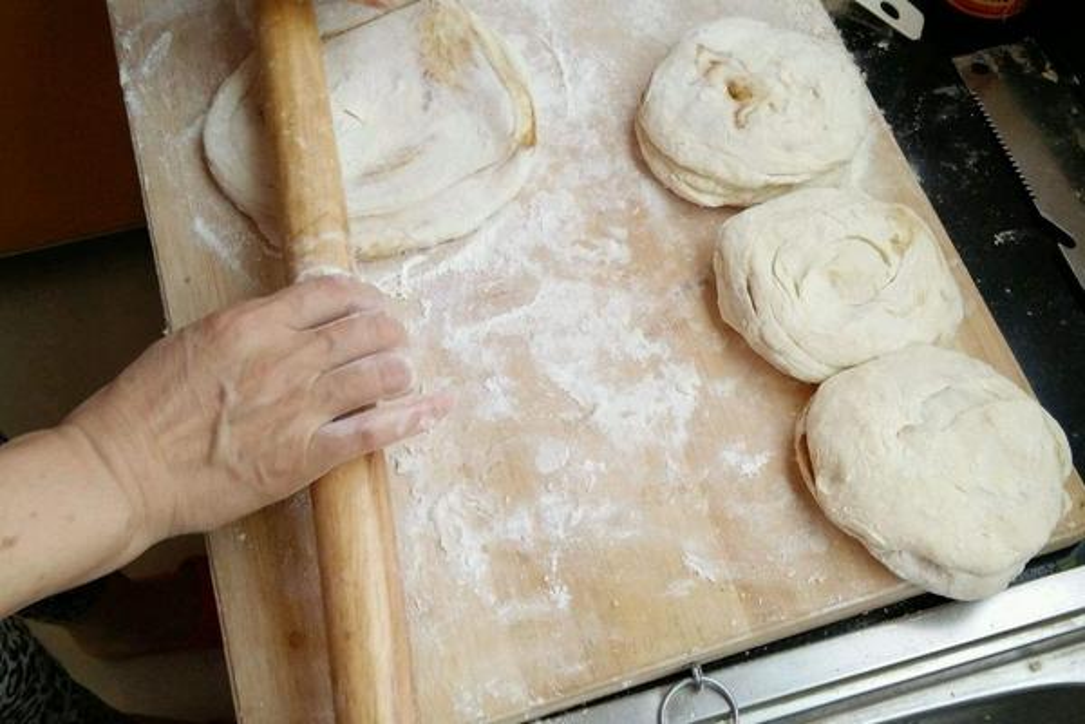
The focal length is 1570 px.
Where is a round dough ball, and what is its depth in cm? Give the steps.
Location: (937, 469)
Edge pixels: (811, 400), (1049, 534)
Apparent size = √((1049 − 811)² + (534 − 400)²) = 273 px
True size ≈ 12.0 cm
Distance from the camera = focal length × true size ÷ apparent size = 1570 × 12.0 ÷ 273 = 69.0 cm
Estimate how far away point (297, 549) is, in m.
0.721
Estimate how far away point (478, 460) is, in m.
0.735
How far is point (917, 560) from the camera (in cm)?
68.9
